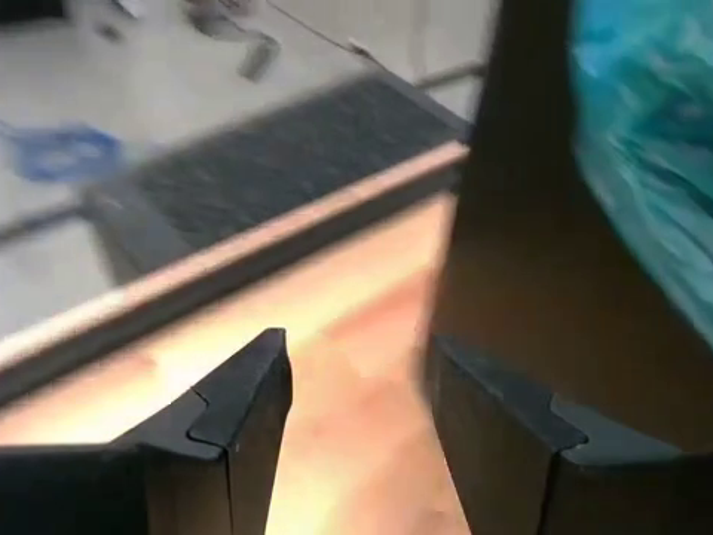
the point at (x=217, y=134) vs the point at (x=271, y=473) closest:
The point at (x=271, y=473).
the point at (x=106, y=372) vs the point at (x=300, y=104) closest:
The point at (x=106, y=372).
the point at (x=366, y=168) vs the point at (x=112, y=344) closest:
The point at (x=112, y=344).
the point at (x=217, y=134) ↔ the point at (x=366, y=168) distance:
0.234 metres.
